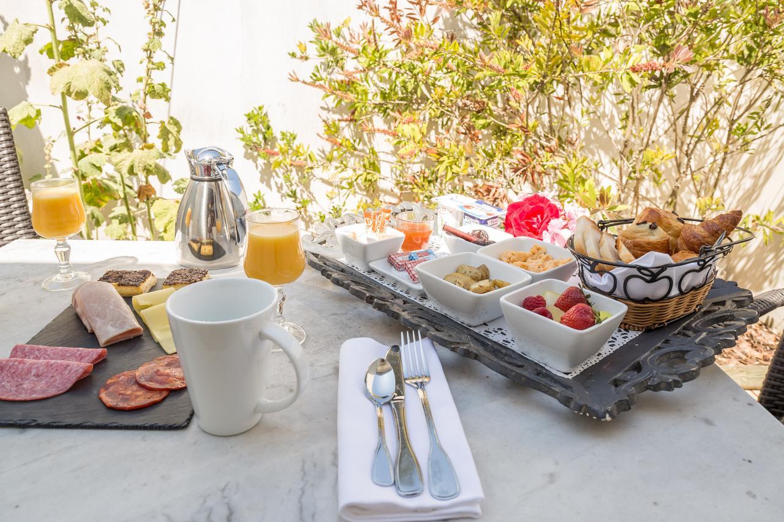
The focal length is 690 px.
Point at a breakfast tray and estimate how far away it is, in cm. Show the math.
Pixel: (588, 384)
Endpoints: (310, 262), (711, 362)
Span in pixels = sqrt((711 - 310)^2 + (362 - 262)^2) = 413 px
Physical span: about 44.0 cm
Distance = focal length * physical span / span in pixels = 690 * 44.0 / 413 = 73.5 cm
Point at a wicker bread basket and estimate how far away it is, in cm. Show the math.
Pixel: (652, 276)
Endpoints: (587, 288), (753, 237)
Span in pixels = sqrt((753 - 587)^2 + (288 - 237)^2) = 174 px
Physical span: about 19.8 cm
Distance = focal length * physical span / span in pixels = 690 * 19.8 / 174 = 78.5 cm
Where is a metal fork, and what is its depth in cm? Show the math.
Pixel: (437, 453)
Endpoints: (408, 332), (447, 499)
Span in pixels = sqrt((447 - 408)^2 + (499 - 332)^2) = 171 px
Physical span: about 14.4 cm
Distance = focal length * physical span / span in pixels = 690 * 14.4 / 171 = 58.1 cm
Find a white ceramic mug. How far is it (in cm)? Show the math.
Pixel: (230, 351)
Endpoints: (215, 279), (246, 429)
Span in pixels = sqrt((246 - 215)^2 + (429 - 279)^2) = 153 px
Physical span: about 13.3 cm
Distance = focal length * physical span / span in pixels = 690 * 13.3 / 153 = 60.0 cm
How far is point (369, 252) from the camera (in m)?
0.956
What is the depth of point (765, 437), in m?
0.629
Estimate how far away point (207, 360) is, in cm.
58.0
